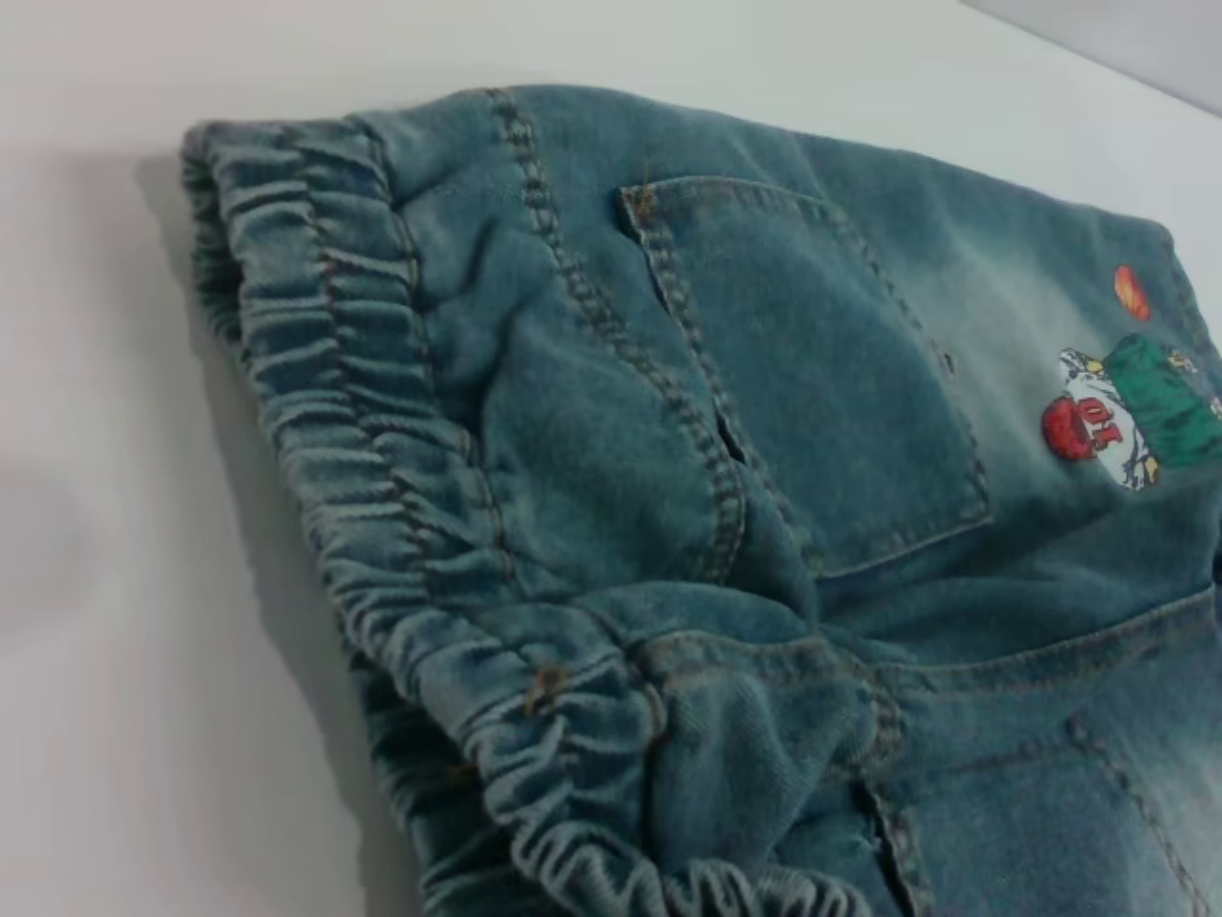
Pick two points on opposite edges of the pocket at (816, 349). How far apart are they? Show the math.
True span ≈ 12.2 cm
Edge pixels: (735, 179), (913, 550)
Span in the image = √((913 − 735)² + (550 − 179)²) = 411 px
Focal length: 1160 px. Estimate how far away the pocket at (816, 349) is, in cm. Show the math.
Depth = focal length × true span / span in the image = 1160 × 12.2 / 411 = 34.4 cm
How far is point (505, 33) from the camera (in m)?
0.340
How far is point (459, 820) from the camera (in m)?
0.215
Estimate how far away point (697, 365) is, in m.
0.309
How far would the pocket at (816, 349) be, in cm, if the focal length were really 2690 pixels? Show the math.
Depth = focal length × true span / span in the image = 2690 × 12.2 / 411 = 79.8 cm
